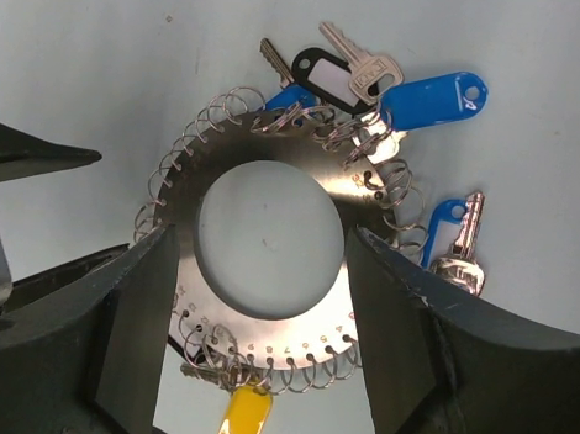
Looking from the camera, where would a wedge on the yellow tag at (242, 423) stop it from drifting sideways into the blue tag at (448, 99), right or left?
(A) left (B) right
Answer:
(B) right
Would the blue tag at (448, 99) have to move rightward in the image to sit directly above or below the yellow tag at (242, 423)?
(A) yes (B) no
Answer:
(B) no
